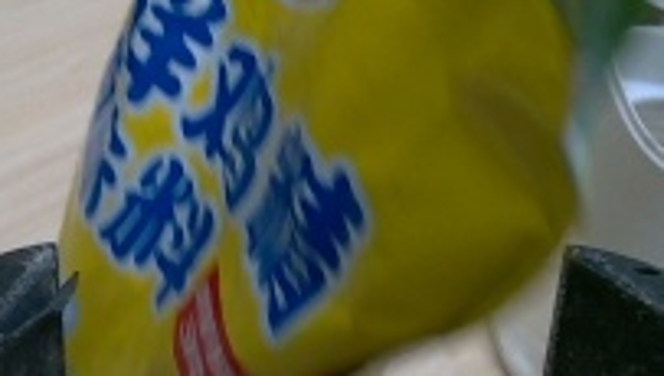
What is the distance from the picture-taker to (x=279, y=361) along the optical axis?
99 mm

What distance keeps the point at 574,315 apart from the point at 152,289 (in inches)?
2.56

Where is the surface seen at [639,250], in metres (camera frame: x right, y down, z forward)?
(0.079, 0.017, 0.194)

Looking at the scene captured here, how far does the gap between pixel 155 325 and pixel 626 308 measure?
0.070 meters

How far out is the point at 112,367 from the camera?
0.398ft

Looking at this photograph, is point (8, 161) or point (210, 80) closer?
point (210, 80)

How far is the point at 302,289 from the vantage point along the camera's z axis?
0.311 ft

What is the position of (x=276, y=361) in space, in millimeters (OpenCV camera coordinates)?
(-8, 25, 99)

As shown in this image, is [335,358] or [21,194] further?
[21,194]

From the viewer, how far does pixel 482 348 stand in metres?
0.258

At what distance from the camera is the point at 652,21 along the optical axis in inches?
9.15

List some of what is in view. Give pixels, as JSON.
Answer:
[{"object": "bag", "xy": [322, 148]}]

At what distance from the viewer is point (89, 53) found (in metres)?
0.348

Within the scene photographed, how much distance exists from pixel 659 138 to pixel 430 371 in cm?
10.5

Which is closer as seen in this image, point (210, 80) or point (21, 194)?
point (210, 80)

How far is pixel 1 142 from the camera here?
0.293 m

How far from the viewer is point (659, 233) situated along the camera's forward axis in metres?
0.189

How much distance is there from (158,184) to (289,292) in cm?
3.4
